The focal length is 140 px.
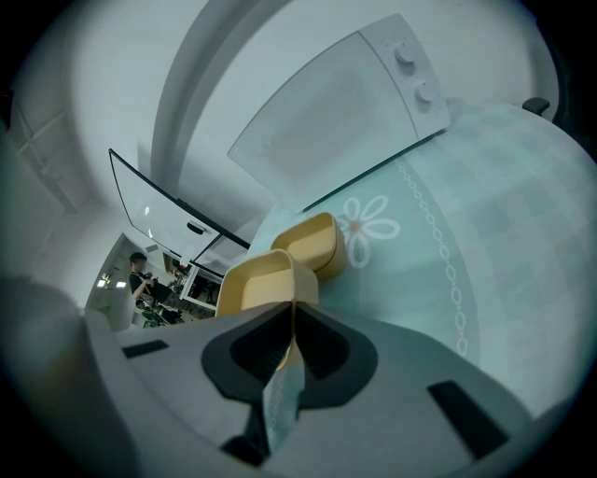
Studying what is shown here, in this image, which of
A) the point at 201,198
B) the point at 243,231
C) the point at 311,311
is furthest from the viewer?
the point at 243,231

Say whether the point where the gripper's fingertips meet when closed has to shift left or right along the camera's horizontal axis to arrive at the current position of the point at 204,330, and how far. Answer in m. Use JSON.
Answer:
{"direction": "left", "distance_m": 0.042}

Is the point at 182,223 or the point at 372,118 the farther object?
the point at 182,223

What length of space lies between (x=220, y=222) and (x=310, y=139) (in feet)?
4.226

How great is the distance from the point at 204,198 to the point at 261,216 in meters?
0.509

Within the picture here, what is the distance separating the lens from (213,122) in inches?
21.15

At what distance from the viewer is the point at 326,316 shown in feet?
0.267

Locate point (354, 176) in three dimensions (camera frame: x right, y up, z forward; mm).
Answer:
(130, 138, 299)

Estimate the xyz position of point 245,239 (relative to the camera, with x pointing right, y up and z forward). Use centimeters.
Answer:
(-54.9, -3.2, 144.4)

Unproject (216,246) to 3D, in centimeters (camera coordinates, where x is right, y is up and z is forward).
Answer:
(-107.7, -12.7, 173.2)

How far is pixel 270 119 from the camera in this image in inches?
8.67

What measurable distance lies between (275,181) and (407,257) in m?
0.310

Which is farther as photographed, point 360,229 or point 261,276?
point 360,229

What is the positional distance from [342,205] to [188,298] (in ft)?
7.556

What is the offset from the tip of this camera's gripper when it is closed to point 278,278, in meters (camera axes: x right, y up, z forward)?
(-0.018, -0.002, 0.072)

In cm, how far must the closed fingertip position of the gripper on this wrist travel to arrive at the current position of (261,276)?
10.5

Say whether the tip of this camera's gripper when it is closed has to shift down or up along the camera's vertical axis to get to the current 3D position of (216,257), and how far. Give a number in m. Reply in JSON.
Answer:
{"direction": "down", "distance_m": 0.282}

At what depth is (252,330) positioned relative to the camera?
0.215 ft

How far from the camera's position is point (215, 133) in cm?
58.5

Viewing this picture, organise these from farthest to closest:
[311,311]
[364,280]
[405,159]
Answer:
[405,159], [364,280], [311,311]

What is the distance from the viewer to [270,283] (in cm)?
18.5

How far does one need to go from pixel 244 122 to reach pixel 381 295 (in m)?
0.806

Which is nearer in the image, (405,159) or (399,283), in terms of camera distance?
(399,283)

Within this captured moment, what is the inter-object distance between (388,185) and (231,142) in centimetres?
76.4

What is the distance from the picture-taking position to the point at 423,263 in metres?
0.141

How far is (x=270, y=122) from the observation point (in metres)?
0.224

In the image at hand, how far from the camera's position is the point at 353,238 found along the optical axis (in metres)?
0.244
